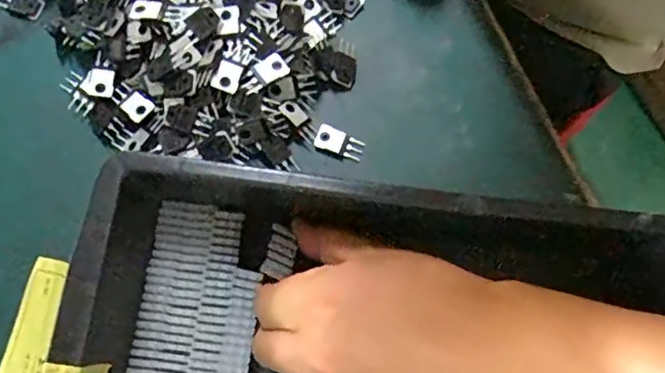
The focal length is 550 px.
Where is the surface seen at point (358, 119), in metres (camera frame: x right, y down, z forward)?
(0.017, -0.044, 0.360)

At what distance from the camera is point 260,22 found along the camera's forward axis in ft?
1.142

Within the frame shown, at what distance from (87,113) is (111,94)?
21 millimetres

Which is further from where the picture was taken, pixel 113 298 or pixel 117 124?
pixel 117 124

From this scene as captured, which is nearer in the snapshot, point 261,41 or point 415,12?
point 261,41

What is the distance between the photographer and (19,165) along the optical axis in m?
0.358

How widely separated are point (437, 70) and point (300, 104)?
0.096 m

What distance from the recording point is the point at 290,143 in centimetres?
35.7

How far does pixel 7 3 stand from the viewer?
0.375 metres

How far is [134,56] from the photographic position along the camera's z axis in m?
0.343

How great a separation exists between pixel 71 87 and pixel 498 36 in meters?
0.291

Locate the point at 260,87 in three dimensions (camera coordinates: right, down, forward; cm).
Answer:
(-4.4, -6.0, 33.6)

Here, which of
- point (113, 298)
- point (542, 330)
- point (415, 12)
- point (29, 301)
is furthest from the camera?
point (415, 12)

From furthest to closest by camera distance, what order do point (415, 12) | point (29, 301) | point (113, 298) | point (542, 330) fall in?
point (415, 12), point (29, 301), point (113, 298), point (542, 330)

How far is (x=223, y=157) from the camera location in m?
0.340

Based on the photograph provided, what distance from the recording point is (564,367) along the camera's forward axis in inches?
8.41

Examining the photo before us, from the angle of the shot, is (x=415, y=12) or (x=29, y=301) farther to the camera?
(x=415, y=12)

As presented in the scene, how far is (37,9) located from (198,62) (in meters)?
0.134

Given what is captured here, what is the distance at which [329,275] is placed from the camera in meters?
0.250

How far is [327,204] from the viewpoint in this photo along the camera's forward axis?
0.349 metres

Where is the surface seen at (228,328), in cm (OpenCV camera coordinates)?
(-5.6, 7.7, 29.7)

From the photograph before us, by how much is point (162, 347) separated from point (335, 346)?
112 millimetres

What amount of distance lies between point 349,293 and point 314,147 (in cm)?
13.2
